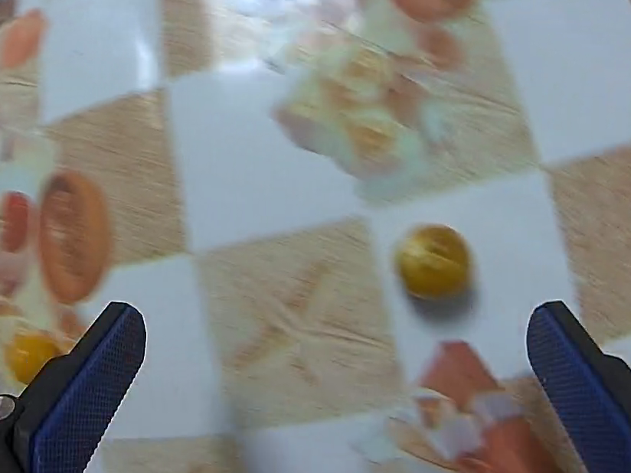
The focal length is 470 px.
Measuring each object's horizontal distance from the right edge of the image, which is farther, the yellow cherry tomato at (29,352) or the small round yellow tomato at (433,255)? Answer: The yellow cherry tomato
If the gripper drifted off the yellow cherry tomato at (29,352) and ended up over the small round yellow tomato at (433,255), which way did it drift, right or left? Answer: Right
